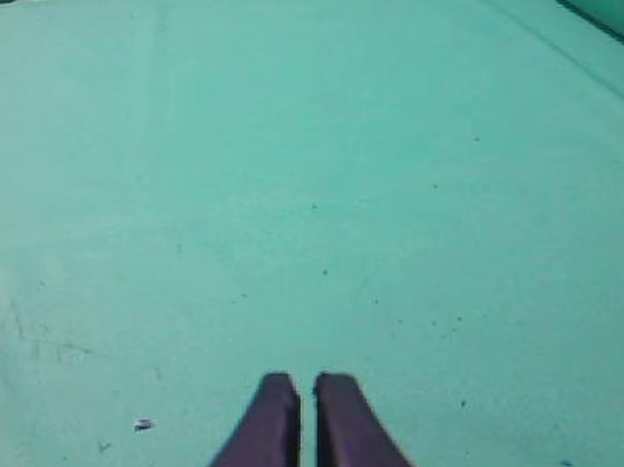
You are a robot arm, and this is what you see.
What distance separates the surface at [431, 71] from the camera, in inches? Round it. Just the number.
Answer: 19
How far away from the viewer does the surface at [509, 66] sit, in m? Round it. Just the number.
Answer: 0.47
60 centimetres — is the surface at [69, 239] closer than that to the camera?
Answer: yes
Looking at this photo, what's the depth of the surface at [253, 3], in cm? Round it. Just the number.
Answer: 57
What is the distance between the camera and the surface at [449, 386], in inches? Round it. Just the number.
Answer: 12
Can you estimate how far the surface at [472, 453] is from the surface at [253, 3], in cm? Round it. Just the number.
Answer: 40
